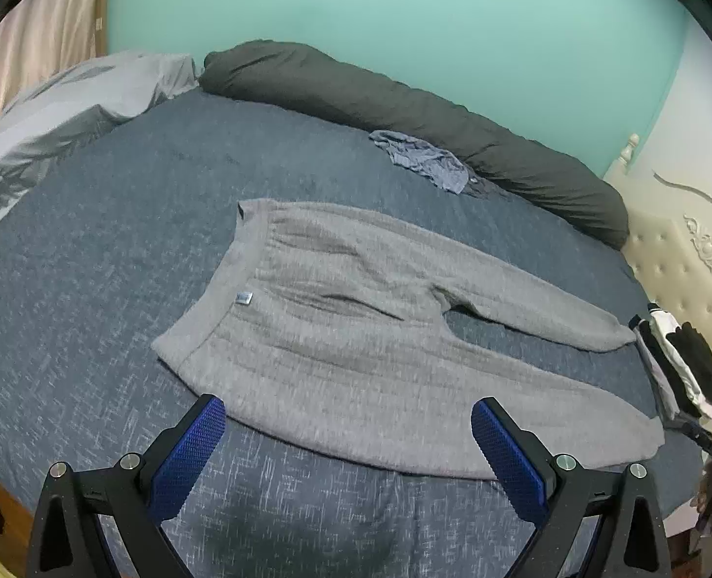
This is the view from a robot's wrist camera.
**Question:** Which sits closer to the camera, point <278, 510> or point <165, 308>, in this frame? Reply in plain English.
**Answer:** Point <278, 510> is nearer.

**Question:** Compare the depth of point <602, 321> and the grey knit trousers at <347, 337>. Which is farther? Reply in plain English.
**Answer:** Looks like point <602, 321>.

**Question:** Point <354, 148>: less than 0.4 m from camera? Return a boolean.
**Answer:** False

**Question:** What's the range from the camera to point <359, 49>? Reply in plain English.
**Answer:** 0.913 m.

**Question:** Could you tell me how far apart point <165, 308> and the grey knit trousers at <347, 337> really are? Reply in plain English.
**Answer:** I get 0.216 m.

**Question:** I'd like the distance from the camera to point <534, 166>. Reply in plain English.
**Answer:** I'd estimate 0.915 m.

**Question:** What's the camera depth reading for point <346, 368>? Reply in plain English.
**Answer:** Approximately 0.321 m.

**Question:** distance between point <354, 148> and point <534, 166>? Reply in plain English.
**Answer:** Somewhere around 0.690 m.

